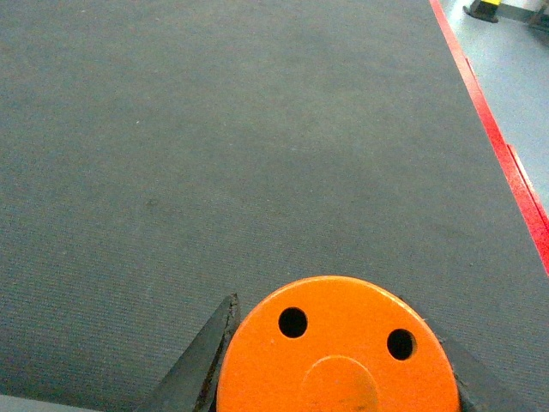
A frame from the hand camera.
From the look of it, the orange cylindrical cap at (339,352) is 66 mm from the camera.
distance from pixel (272,200) to the orange cylindrical cap at (339,352) is roughly 266 mm
The straight-line distance between pixel (310,268) and pixel (232,244) is 69 mm.
The estimated depth of pixel (52,237) from the camera is 269 mm.
